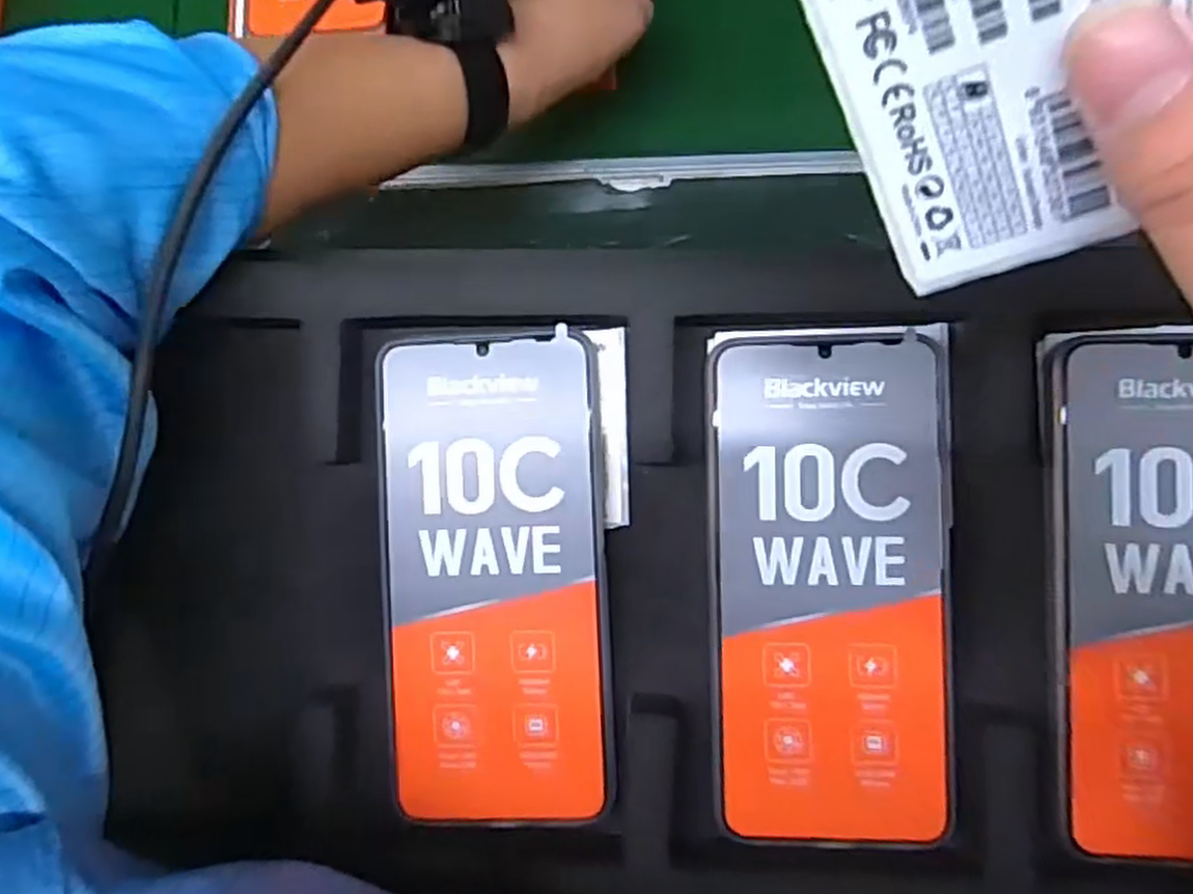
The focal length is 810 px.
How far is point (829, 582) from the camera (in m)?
0.27
